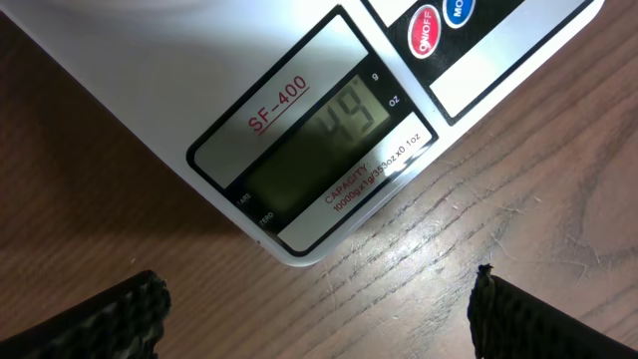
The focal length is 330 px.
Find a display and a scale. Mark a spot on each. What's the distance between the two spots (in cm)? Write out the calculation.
Display: at (331, 141), depth ~ 10.9 cm
Scale: at (297, 100), depth ~ 10.3 cm
Offset in the image plane ~ 1.6 cm
Depth offset = 10.9 - 10.3 = 0.6 cm
Straight-line distance = sqrt(offset in the image plane**2 + depth offset**2) = sqrt(1.6**2 + 0.6**2) = 1.7 cm
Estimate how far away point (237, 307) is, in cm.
13.9
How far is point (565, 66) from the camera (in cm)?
12.9
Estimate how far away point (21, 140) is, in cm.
11.7
